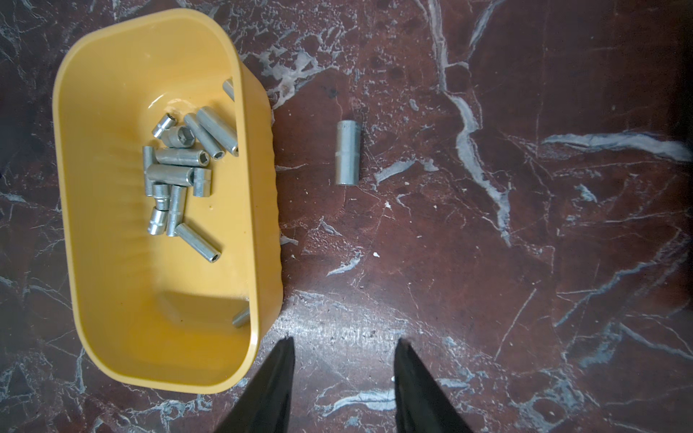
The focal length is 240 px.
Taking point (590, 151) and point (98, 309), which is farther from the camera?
point (98, 309)

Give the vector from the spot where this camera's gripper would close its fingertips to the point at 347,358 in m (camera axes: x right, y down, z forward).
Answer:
(0.005, 0.071, 0.122)

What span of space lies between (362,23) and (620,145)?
0.204 m

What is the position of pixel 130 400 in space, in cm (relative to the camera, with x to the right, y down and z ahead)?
(-23.8, 19.8, 27.5)

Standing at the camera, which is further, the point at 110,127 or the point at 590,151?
the point at 110,127

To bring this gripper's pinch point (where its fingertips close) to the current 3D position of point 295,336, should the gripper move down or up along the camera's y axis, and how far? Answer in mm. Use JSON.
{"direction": "down", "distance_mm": 57}

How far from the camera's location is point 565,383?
18.2 cm

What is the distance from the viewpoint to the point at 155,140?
0.793ft

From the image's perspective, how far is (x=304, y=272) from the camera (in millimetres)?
222

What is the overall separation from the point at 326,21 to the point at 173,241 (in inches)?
9.45

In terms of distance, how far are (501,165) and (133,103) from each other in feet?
1.061

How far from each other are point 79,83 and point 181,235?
5.26 inches

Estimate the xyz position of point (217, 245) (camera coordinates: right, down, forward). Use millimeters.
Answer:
(-119, 29, 236)

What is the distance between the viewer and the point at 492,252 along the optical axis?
0.188 metres

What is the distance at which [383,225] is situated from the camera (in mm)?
204

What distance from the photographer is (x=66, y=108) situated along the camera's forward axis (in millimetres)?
190

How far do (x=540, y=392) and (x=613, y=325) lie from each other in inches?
2.71

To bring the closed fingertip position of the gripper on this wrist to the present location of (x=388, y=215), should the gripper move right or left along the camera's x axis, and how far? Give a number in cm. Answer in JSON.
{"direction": "right", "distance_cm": 3.9}

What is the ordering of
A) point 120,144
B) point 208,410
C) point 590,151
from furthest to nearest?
point 208,410 → point 120,144 → point 590,151

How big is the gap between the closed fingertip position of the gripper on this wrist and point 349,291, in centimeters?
11.9

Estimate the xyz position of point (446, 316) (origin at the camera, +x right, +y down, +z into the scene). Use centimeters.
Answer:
(8.6, 7.8, 19.7)

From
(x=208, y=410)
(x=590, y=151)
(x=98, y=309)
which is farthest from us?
(x=208, y=410)

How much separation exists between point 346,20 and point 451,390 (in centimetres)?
29.8

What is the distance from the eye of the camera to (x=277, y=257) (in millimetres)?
206

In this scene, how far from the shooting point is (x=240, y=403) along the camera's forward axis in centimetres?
6.4

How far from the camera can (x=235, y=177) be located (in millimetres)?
228

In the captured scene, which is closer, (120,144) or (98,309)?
(98,309)
